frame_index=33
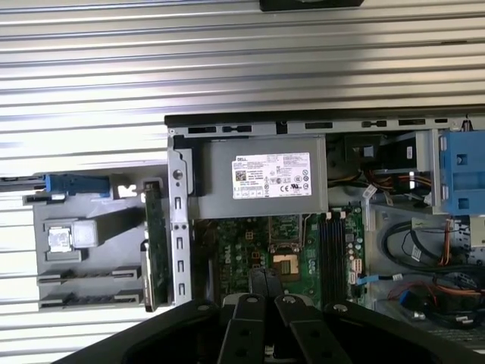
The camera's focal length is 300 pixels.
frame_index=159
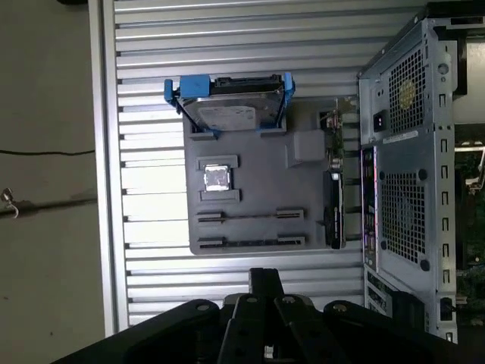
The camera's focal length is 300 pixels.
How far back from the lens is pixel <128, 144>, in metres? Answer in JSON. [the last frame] {"answer_m": 0.429}
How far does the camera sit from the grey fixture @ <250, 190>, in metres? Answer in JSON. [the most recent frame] {"answer_m": 0.417}
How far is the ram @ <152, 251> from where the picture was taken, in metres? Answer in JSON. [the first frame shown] {"answer_m": 0.379}
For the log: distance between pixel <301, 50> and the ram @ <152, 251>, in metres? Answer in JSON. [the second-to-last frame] {"answer_m": 0.359}
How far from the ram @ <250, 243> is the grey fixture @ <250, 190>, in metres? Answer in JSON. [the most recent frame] {"answer_m": 0.075}
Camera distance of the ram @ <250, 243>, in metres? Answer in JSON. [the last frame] {"answer_m": 0.416}
